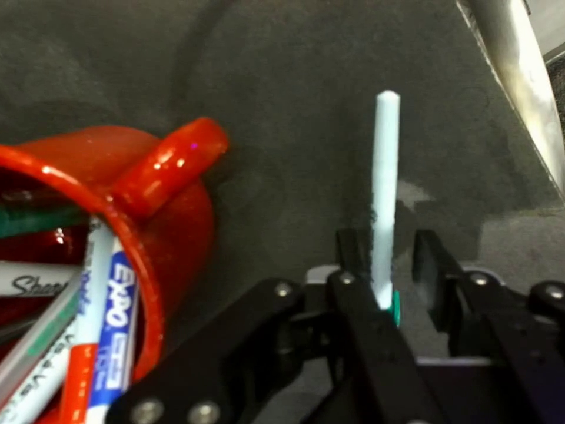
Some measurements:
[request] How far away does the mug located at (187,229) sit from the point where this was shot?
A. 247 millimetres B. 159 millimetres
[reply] B
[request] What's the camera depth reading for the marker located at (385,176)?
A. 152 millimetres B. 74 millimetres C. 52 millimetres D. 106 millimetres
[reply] A
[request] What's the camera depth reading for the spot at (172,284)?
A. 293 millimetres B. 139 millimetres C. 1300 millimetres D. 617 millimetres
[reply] B
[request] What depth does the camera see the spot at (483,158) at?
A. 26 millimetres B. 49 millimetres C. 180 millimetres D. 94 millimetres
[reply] C
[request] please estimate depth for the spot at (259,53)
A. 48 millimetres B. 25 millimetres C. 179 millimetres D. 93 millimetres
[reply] C
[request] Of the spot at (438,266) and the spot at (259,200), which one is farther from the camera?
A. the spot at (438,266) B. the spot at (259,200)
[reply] B
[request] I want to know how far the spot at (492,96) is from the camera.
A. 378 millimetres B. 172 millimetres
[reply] B
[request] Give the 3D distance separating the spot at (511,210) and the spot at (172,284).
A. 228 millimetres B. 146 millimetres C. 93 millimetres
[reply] B
